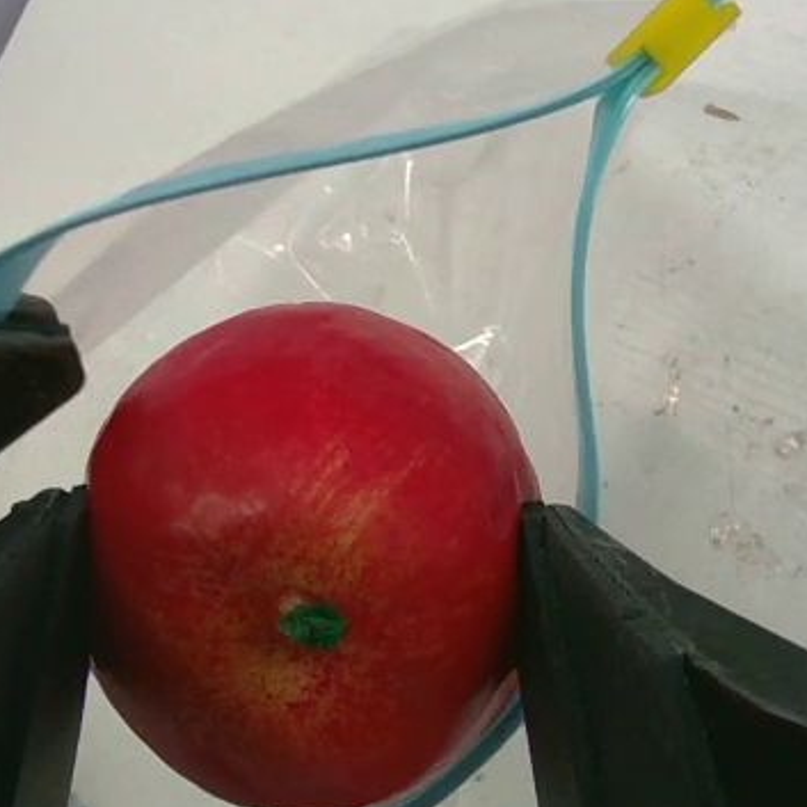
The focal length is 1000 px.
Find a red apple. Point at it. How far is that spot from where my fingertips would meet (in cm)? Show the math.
Where the fingertips would meet: at (306, 518), depth ≈ 14.9 cm
Red apple: at (309, 483), depth ≈ 12.5 cm
Forward = object depth - fingertip depth = 12.5 - 14.9 = -2.4 cm
Right of the fingertips ≈ 0.1 cm
Down from the fingertips ≈ -0.7 cm
Distance = sqrt(forward^2 + right^2 + down^2) = sqrt((-2.4)^2 + 0.1^2 + (-0.7)^2) = 2.5 cm
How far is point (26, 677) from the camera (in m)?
0.109
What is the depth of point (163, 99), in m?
0.473
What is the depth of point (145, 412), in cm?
13.5
